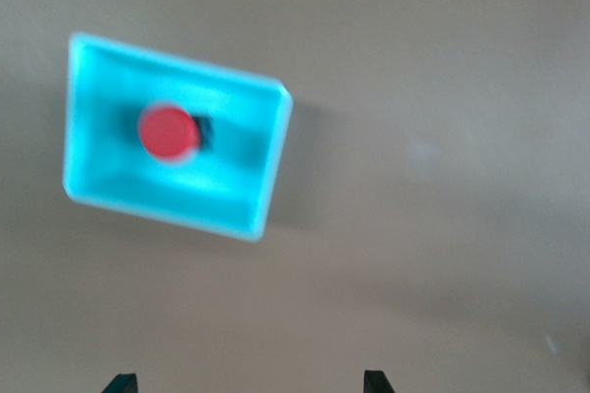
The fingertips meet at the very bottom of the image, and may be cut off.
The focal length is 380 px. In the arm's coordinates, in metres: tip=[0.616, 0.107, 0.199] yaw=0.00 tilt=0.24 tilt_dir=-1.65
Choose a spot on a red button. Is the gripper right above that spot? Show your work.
Red button: pixel (168, 130)
Where the gripper would land: (270, 232)
Gap right in the image: about -0.063 m
Gap up in the image: about 0.098 m
Image right, in the arm's axes = (cos(yaw), sin(yaw)) = (cos(0.00), sin(0.00)) = (1.000, 0.000)
Image up, in the arm's axes = (-sin(yaw), cos(yaw)) = (0.000, 1.000)
Move = gap right * image right + gap up * image up = -0.063 * (1.000, 0.000) + 0.098 * (0.000, 1.000) = (-0.063, 0.098) m
New position = tip + move = (0.616, 0.107) + (-0.063, 0.098) = (0.553, 0.205) m
Distance to move = sqrt((-0.063)^2 + 0.098^2) = 0.117 m
Lined up (within 0.02 m)? 0.117 >= 0.02, so no
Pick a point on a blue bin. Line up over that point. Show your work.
Blue bin: pixel (218, 192)
Where the gripper would land: (270, 232)
Gap right in the image: about -0.046 m
Gap up in the image: about 0.039 m
Image right, in the arm's axes = (cos(yaw), sin(yaw)) = (cos(0.00), sin(0.00)) = (1.000, 0.000)
Image up, in the arm's axes = (-sin(yaw), cos(yaw)) = (0.000, 1.000)
Move = gap right * image right + gap up * image up = -0.046 * (1.000, 0.000) + 0.039 * (0.000, 1.000) = (-0.046, 0.039) m
New position = tip + move = (0.616, 0.107) + (-0.046, 0.039) = (0.570, 0.146) m
Distance to move = sqrt((-0.046)^2 + 0.039^2) = 0.060 m
Already lined up (within 0.02 m)? 0.060 >= 0.02, so no
